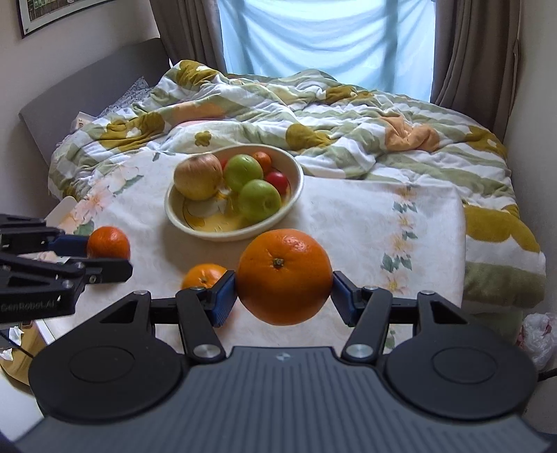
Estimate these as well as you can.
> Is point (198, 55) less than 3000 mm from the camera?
yep
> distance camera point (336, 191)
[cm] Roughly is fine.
37 cm
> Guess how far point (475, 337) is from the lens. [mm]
50 mm
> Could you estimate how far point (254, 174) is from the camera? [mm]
342 mm
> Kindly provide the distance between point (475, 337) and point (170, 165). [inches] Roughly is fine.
20 in
